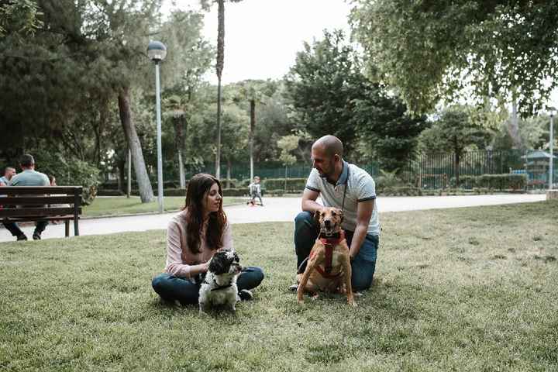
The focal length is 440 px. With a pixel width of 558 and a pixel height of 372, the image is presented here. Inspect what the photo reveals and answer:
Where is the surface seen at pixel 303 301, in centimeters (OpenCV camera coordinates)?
(22, 107, 407)

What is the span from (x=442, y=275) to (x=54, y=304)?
13.6 ft

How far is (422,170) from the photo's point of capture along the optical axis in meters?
28.6

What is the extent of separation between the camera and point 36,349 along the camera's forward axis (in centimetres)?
299

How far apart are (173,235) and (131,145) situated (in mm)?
16989

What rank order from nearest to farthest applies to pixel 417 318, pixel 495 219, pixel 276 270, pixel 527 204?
1. pixel 417 318
2. pixel 276 270
3. pixel 495 219
4. pixel 527 204

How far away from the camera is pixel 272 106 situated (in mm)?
54938

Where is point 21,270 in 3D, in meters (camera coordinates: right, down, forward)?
(-3.18, 1.05, 5.45)

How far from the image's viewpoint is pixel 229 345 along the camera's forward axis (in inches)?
121

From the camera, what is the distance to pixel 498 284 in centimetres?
478

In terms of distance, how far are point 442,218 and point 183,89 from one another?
112ft

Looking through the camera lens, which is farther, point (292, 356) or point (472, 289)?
point (472, 289)

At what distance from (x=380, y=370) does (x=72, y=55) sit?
17.3m

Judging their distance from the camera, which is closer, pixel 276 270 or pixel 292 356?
pixel 292 356

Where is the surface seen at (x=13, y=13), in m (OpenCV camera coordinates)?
(-3.19, -2.07, 5.31)

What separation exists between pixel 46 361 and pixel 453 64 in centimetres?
1283

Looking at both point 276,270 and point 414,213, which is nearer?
point 276,270

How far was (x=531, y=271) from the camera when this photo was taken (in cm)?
533

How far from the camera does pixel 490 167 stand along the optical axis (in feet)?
90.0

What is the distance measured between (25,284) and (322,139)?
356cm

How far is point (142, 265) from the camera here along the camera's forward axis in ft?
19.2

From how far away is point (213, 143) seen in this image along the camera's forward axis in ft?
154

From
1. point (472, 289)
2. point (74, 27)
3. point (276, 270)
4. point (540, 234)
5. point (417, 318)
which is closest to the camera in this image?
point (417, 318)
